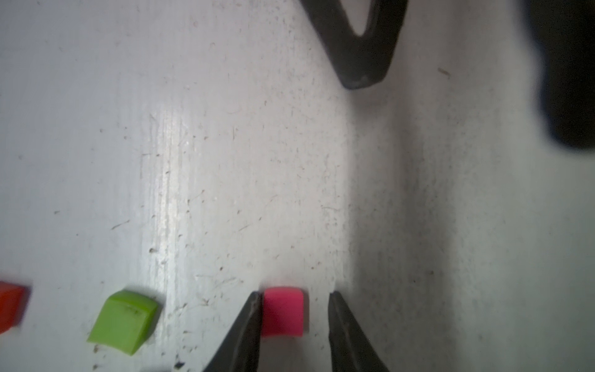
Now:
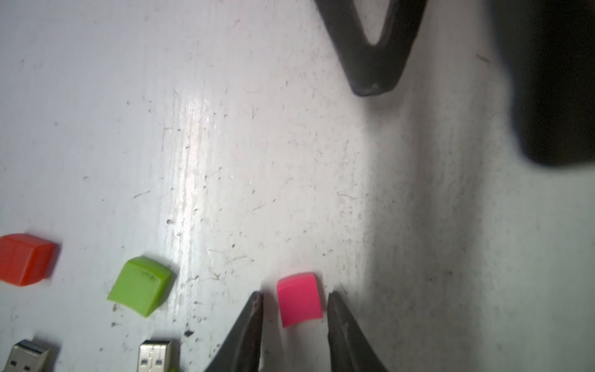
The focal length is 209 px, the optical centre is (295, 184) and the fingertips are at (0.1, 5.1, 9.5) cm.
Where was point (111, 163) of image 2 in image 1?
[85, 195]
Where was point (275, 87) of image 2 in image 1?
[254, 107]
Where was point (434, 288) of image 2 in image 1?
[418, 289]
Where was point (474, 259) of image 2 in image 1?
[452, 257]
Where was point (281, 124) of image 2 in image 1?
[263, 143]
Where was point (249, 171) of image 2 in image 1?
[232, 192]
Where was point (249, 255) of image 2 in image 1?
[238, 276]
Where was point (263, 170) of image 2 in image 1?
[247, 189]
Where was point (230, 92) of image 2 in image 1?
[209, 114]
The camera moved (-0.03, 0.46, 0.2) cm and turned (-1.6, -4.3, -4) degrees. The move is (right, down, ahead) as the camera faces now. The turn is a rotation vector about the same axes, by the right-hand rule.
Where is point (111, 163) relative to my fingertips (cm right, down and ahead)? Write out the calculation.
Match in image 1: (85, 195)
Lens distortion: small, but non-square pixels can throw off triangulation
Depth ≈ 9.8 cm
Right of the camera = (x - centre x) × depth / focal length = (111 - 295) × 9.8 / 209 = -8.6 cm
Down from the camera = (y - centre y) × depth / focal length = (163 - 184) × 9.8 / 209 = -1.0 cm
Offset = (right, down, depth) - fingertips = (-8.6, -1.0, 9.8) - (0.1, 5.1, 9.5) = (-8.7, -6.1, 0.3) cm
Would closing now pinch that exact spot? no
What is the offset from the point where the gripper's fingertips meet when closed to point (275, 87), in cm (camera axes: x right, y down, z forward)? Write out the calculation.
Match in image 1: (254, 107)
Lens distortion: small, but non-square pixels can throw off triangulation
Depth ≈ 10.4 cm
Right of the camera ≈ -1.0 cm
Down from the camera ≈ -4.5 cm
Offset = (right, down, depth) - fingertips = (-1.0, -4.5, 10.4) - (0.1, 5.1, 9.5) = (-1.1, -9.6, 0.9) cm
Would closing now pinch that exact spot? no
